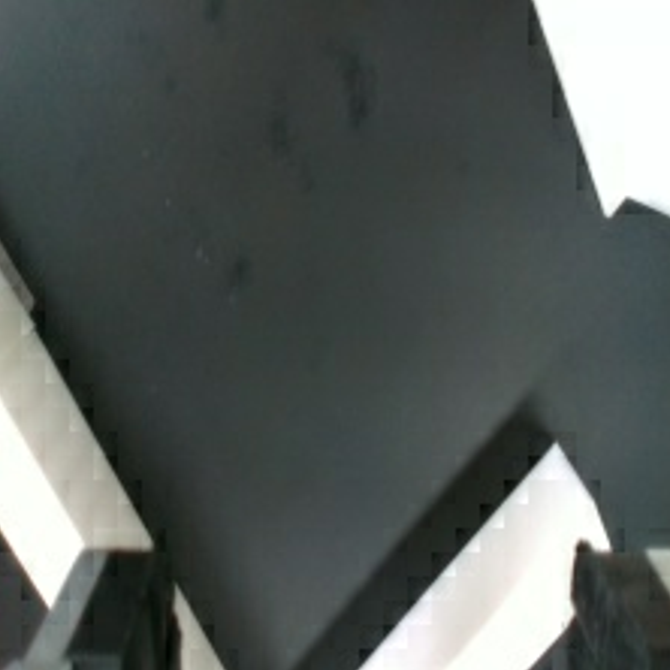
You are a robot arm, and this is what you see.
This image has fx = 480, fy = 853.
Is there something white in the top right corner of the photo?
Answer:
Yes, a bright white shape comes in at the top right corner.
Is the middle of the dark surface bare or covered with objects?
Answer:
It is bare.
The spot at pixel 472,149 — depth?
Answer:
In camera coordinates, the spot at pixel 472,149 has a depth of 183 millimetres.
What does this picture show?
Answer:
A dark grey, slightly marked surface seen up close, with bright white pieces at its left, bottom right and top right edges and dark gripper parts in the lower corners.
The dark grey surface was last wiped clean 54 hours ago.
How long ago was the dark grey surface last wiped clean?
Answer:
54 hours ago
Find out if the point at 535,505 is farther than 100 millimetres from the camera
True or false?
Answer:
true
